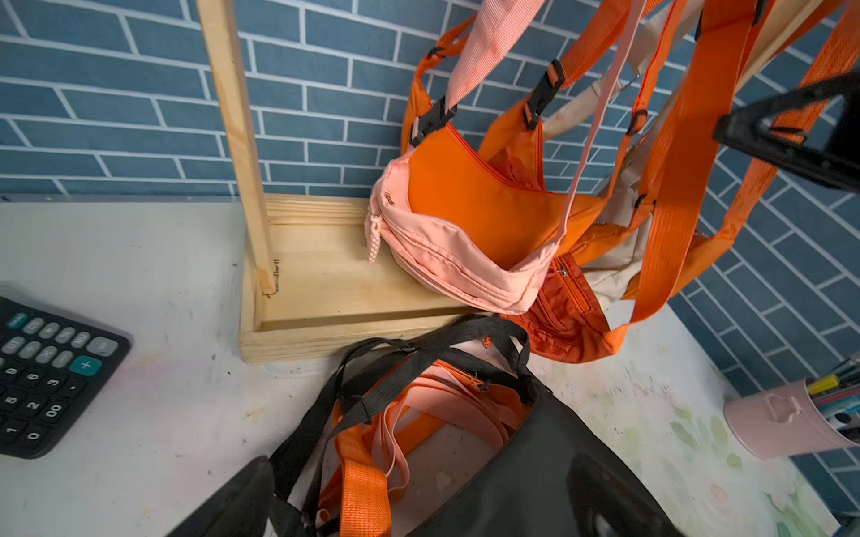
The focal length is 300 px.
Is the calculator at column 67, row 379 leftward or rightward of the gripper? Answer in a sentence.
To line up with the calculator at column 67, row 379, the gripper must shift left.
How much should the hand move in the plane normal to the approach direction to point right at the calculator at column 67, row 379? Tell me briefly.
It's 0.352 metres left and 0.122 metres down.
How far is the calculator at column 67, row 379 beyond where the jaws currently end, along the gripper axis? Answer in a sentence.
The fingertips would come level with the calculator at column 67, row 379 after a forward move of 0.166 metres.
